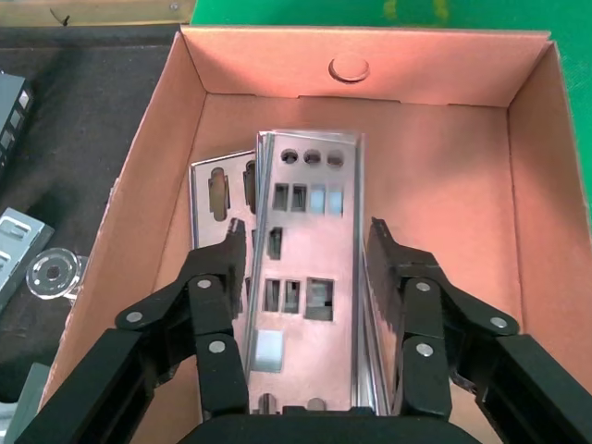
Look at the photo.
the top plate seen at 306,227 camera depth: 7.1 inches.
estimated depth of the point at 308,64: 8.5 inches.
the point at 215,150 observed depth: 9.1 inches.
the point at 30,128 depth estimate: 13.1 inches.
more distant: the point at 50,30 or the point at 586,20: The point at 50,30.
